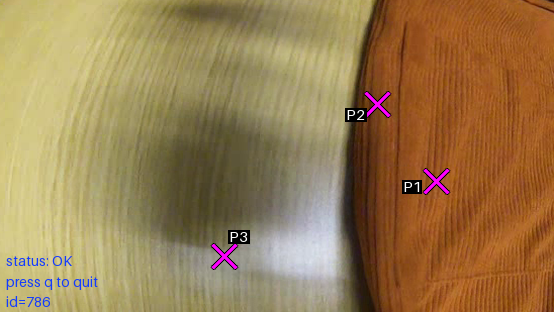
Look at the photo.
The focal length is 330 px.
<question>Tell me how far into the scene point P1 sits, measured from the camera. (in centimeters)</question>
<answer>14.2 cm</answer>
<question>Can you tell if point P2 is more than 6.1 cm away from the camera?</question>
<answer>Yes</answer>
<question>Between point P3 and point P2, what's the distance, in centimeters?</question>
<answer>9.9 cm</answer>
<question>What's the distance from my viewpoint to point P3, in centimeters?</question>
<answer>12.8 cm</answer>
